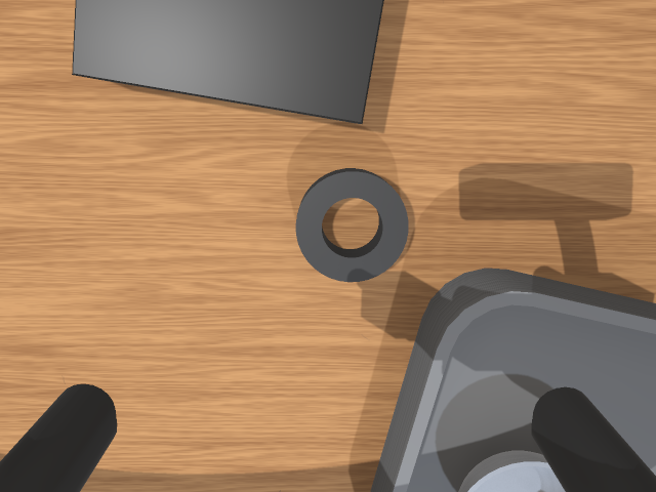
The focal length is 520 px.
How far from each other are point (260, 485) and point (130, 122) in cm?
23.2

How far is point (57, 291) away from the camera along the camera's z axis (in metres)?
0.30

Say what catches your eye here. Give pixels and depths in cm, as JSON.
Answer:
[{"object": "tray", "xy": [515, 373], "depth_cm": 30.9}, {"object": "box", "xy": [236, 50], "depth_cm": 22.7}]

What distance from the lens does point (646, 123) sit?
10.95 inches

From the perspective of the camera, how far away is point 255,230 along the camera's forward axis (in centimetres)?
29.0

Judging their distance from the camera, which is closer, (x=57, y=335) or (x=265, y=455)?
(x=57, y=335)

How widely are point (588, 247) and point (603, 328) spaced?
0.05 meters

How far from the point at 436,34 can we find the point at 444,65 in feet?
0.05

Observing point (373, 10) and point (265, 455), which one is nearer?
point (373, 10)

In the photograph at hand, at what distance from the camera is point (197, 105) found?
274 mm

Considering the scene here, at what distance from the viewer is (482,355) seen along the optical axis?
1.004 feet

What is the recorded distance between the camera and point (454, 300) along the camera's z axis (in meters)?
0.27

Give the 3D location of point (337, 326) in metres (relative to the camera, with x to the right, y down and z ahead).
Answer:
(0.006, 0.047, 0.304)

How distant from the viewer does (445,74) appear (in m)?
0.27

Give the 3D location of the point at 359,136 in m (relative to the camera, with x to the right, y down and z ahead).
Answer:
(0.017, -0.059, 0.278)

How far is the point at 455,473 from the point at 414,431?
0.248 ft

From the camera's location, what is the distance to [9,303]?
299 millimetres

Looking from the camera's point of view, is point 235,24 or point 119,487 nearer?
point 235,24
